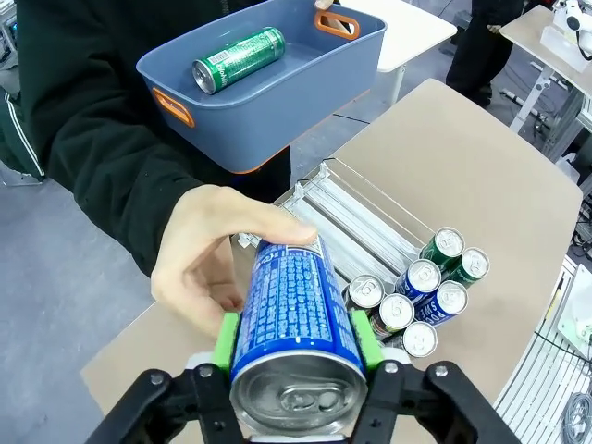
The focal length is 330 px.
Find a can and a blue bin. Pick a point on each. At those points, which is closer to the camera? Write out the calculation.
Can: pixel (297, 369), depth ≈ 10.1 cm
Blue bin: pixel (241, 125), depth ≈ 31.5 cm
Depths: 10.1 < 31.5
Closer to the camera: can
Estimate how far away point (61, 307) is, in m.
1.388
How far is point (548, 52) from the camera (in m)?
1.137
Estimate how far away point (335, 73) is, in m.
0.357
